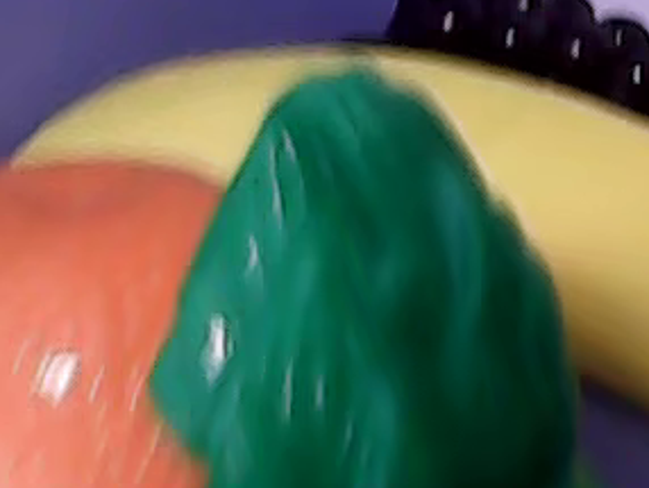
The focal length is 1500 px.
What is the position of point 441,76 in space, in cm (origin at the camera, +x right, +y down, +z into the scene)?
(1.6, -2.4, 20.9)

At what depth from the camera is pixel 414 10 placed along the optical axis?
26.2cm

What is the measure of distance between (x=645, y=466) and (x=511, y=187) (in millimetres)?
39

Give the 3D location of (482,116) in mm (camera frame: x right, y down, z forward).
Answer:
(21, -17, 199)

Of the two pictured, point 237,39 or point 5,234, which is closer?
point 5,234

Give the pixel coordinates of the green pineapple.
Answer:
[368,441]

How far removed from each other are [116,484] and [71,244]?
0.077 ft

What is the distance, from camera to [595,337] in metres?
0.181

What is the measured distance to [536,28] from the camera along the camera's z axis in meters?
0.259

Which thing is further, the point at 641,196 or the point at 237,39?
the point at 237,39

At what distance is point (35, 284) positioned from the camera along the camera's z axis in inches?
5.65

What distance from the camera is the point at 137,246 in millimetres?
144

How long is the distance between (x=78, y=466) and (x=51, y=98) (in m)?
0.128

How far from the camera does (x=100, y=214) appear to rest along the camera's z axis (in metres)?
0.148

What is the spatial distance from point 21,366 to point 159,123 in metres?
0.076

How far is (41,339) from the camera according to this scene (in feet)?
0.462

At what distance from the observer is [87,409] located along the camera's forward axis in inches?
5.46
